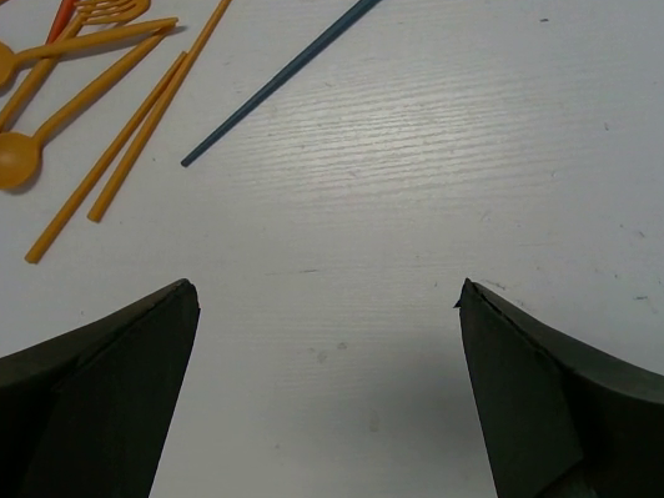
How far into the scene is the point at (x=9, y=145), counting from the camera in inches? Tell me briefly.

Somewhere near 13.9 inches.

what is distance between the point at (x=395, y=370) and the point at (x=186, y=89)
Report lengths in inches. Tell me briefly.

approx 9.2 inches

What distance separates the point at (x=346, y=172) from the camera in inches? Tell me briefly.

Looks like 12.3 inches.

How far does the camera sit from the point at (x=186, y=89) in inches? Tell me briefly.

It's about 13.1 inches away.

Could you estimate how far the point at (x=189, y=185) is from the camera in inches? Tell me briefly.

Roughly 13.2 inches.

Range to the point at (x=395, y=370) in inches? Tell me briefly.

The camera is 12.2 inches from the point at (x=395, y=370).

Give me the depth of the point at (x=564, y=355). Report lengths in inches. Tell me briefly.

It's 3.5 inches away.

